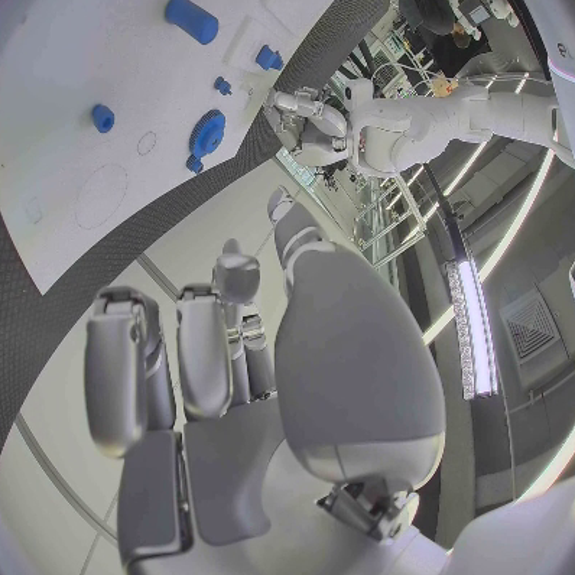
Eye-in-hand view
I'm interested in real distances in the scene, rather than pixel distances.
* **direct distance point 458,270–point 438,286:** 213 centimeters
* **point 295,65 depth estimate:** 29 centimeters
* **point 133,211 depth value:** 21 centimeters
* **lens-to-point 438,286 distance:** 212 centimeters
